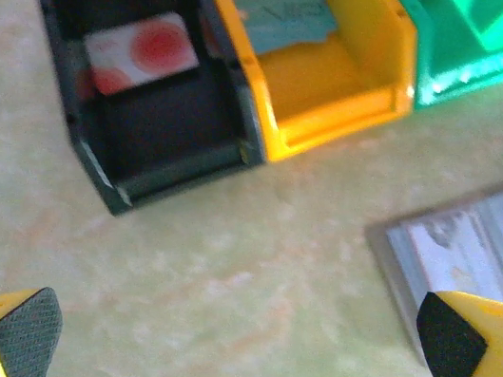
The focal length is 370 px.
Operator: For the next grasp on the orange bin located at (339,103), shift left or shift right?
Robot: Right
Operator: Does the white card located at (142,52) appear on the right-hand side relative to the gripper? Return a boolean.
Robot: False
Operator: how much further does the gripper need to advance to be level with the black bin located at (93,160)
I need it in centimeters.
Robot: Approx. 14.3 cm
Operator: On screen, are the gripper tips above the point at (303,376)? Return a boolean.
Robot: True
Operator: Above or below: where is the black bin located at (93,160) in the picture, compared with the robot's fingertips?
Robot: Above
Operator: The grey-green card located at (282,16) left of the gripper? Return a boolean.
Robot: False
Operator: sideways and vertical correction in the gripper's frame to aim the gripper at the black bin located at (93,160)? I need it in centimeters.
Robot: 9.5 cm left, 4.0 cm down
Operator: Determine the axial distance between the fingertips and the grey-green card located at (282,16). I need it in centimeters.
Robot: Approx. 29.2 cm
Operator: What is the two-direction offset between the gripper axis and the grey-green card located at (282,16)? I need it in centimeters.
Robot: 3.6 cm right, 2.9 cm up
